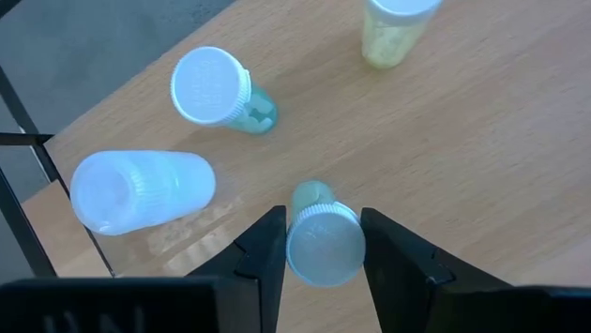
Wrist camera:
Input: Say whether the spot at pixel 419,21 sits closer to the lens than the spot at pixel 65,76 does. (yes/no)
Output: yes
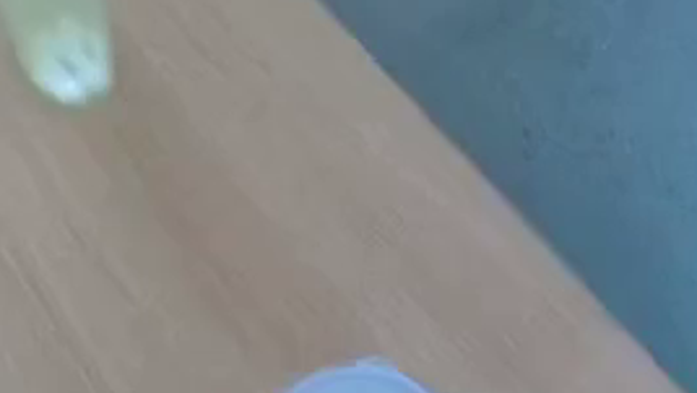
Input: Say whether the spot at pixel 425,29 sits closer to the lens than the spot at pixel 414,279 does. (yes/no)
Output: no
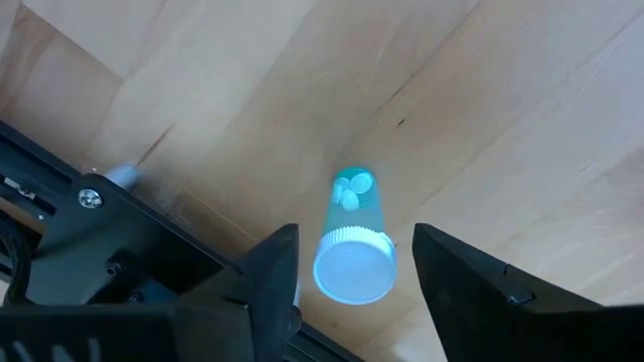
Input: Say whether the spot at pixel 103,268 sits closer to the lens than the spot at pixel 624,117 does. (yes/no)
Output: no
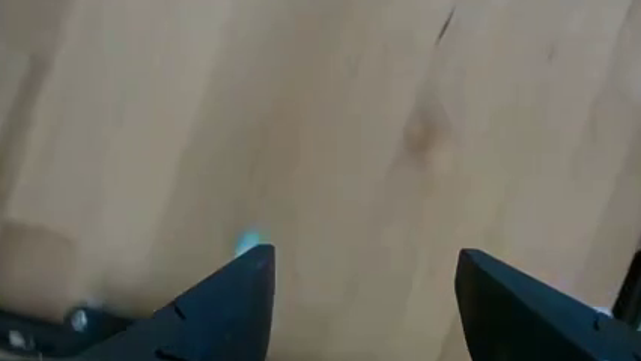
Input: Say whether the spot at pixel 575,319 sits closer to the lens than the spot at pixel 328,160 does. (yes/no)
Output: yes
